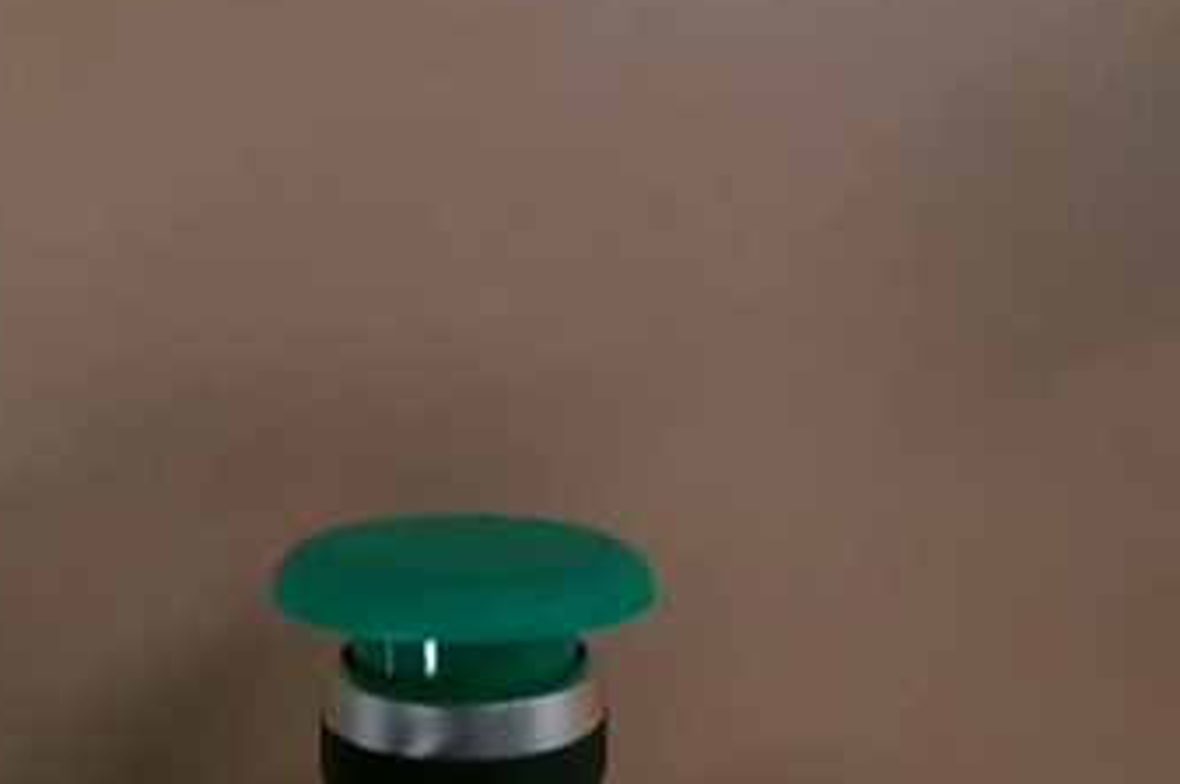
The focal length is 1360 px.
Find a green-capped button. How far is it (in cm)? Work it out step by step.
Pixel: (449, 607)
Edge pixels: (285, 609), (642, 609)
Apparent size = 642 - 285 = 357 px
True size ≈ 3.4 cm
Distance = focal length * true size / apparent size = 1360 * 3.4 / 357 = 13.0 cm
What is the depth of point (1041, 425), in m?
0.36
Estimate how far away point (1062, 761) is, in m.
0.37
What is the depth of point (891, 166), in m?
0.34
